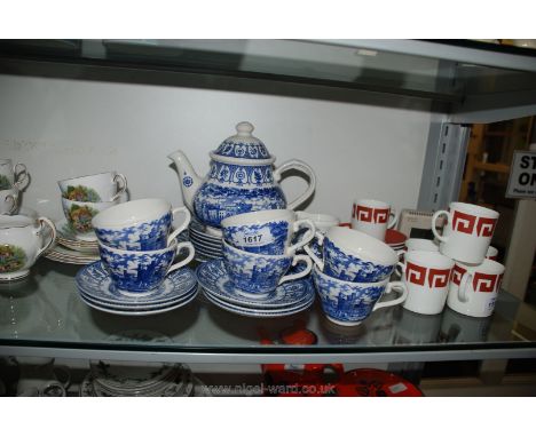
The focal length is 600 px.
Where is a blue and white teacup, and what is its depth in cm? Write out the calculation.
Position in the image: (139, 224)
Edges: (94, 229), (189, 220)
Apparent span = sqrt((189 - 94)^2 + (229 - 220)^2) = 95 px
Real span: about 11.6 cm
Depth = focal length * real span / apparent span = 600 * 11.6 / 95 = 73.3 cm
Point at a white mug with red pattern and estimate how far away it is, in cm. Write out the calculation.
Position in the image: (466, 231)
Edges: (454, 259), (479, 206)
Apparent span = sqrt((479 - 454)^2 + (259 - 206)^2) = 59 px
Real span: about 7.8 cm
Depth = focal length * real span / apparent span = 600 * 7.8 / 59 = 79.3 cm
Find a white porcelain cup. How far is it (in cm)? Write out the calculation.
Position in the image: (267, 231)
Edges: (222, 230), (314, 232)
Apparent span = sqrt((314 - 222)^2 + (232 - 230)^2) = 92 px
Real span: about 11.2 cm
Depth = focal length * real span / apparent span = 600 * 11.2 / 92 = 73.0 cm
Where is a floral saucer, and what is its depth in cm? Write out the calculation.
Position in the image: (241, 299)
Edges: (197, 279), (313, 296)
Apparent span = sqrt((313 - 197)^2 + (296 - 279)^2) = 117 px
Real span: about 14.9 cm
Depth = focal length * real span / apparent span = 600 * 14.9 / 117 = 76.4 cm
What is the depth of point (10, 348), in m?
0.678
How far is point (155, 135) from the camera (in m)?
0.962
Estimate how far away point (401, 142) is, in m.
1.038
